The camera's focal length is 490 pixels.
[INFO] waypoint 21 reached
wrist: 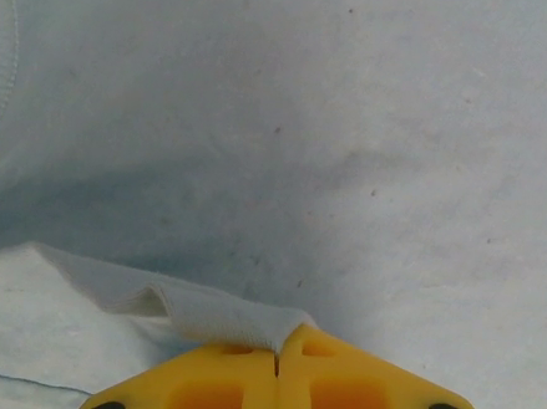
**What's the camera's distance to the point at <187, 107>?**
18.8 centimeters.

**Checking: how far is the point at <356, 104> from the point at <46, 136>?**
12.3 centimeters.

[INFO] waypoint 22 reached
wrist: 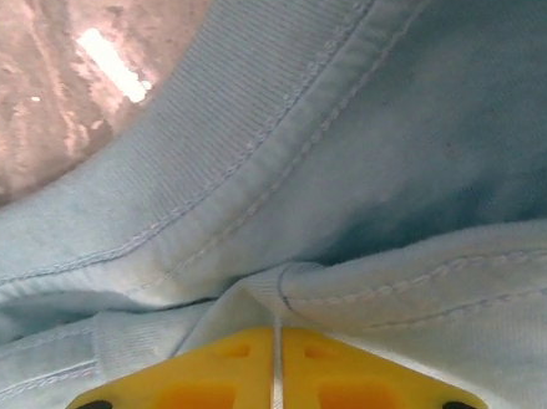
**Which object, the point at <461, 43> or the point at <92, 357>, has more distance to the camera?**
The point at <92, 357>.

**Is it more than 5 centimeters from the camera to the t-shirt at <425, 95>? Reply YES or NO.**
YES.

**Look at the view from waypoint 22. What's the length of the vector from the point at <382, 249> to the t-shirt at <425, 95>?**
2.9 centimeters.

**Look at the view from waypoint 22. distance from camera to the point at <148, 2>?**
7.7 centimeters.

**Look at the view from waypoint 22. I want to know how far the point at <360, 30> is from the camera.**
7.3 centimeters.

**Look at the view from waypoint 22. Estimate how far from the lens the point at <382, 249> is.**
9.2 centimeters.

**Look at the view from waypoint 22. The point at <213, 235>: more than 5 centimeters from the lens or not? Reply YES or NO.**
YES.

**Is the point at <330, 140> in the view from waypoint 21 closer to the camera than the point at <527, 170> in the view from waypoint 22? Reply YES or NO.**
NO.

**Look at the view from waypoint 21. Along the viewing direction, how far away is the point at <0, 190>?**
18.0 centimeters.

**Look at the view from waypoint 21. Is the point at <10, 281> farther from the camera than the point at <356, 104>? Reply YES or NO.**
NO.

